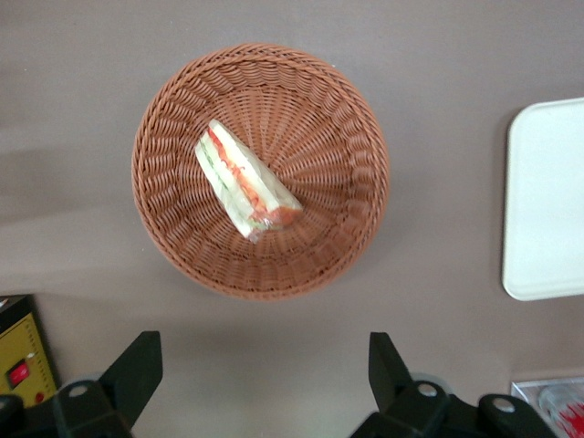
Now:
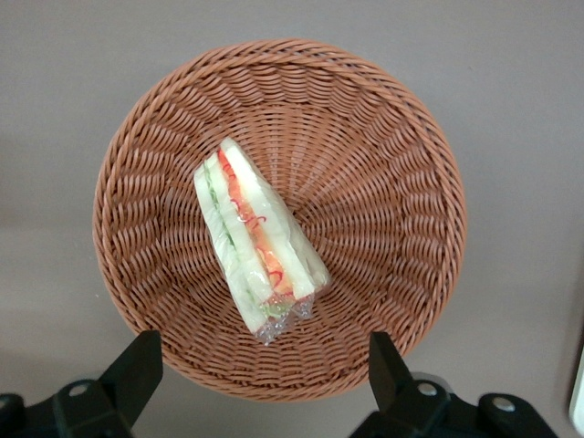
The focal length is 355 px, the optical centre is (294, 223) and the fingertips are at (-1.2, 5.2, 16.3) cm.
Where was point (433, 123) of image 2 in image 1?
[350, 84]
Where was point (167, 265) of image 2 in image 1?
[188, 218]
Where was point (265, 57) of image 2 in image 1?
[227, 60]
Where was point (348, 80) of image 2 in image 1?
[285, 65]
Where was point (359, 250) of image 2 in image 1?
[321, 184]
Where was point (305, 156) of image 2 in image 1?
[269, 123]
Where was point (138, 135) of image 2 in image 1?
[152, 128]
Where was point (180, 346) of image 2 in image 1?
[206, 271]
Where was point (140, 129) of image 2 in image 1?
[153, 123]
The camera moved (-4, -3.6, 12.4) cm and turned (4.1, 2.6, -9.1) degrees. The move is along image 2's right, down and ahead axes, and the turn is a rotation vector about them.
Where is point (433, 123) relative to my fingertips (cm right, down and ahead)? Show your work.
In image 1: (350, 84)
Lens distortion: small
With the camera's turn undone = (350, 84) rotated by (-4.1, -2.6, 9.1) degrees = (351, 122)
Disparity in x = 351 − 433 = -82 px
Pixels from centre = 351 − 294 = 57 px
Depth = (focal length × move right − pixels from centre × move ahead) / disparity = (355 × (-4) − 57 × 12.4) / (-82) = (-1420 − 706.8) / (-82) = -2126.8 / (-82) = 25.9 cm
Right of the camera = (x − centre x) × depth / focal length = (433 − 294) × 25.9 / 355 = 10.1 cm
Down from the camera = (y − centre y) × depth / focal length = (123 − 223) × 25.9 / 355 = -7.3 cm
Offset = (right, down, depth) − fingertips = (10.1, -7.3, 25.9) − (-1.2, 5.2, 16.3) = (11.3, -12.5, 9.6) cm
If I closed now, would that point be between the fingertips? no
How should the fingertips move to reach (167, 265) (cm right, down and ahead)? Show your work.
In image 1: (188, 218)
Lens distortion: small
With the camera's turn undone = (188, 218) rotated by (-4.1, -2.6, 9.1) degrees = (170, 225)
Disparity in y = 225 − 265 = -40 px
Pixels from centre = 225 − 223 = 2 px
Depth = (focal length × move down − pixels from centre × move ahead) / disparity = (355 × (-3.6) − 2 × 12.4) / (-40) = (-1278 − 24.8) / (-40) = -1302.8 / (-40) = 32.6 cm
Right of the camera = (x − centre x) × depth / focal length = (167 − 294) × 32.6 / 355 = -11.7 cm
Down from the camera = (y − centre y) × depth / focal length = (265 − 223) × 32.6 / 355 = 3.9 cm
Offset = (right, down, depth) − fingertips = (-11.7, 3.9, 32.6) − (-1.2, 5.2, 16.3) = (-10.5, -1.3, 16.3) cm
If I closed now, would that point be between the fingertips? no
